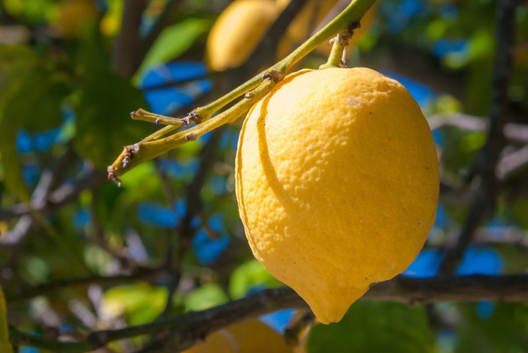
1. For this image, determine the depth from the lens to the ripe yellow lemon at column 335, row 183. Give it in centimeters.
around 41.3 cm
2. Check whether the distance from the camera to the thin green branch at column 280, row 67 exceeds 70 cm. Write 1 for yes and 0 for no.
0
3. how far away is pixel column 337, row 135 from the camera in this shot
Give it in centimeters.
around 41.6 cm
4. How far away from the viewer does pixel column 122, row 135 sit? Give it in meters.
around 0.661 m
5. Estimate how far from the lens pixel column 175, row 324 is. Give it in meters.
around 0.511 m
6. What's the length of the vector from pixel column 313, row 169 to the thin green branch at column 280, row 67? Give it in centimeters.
around 4.0 cm
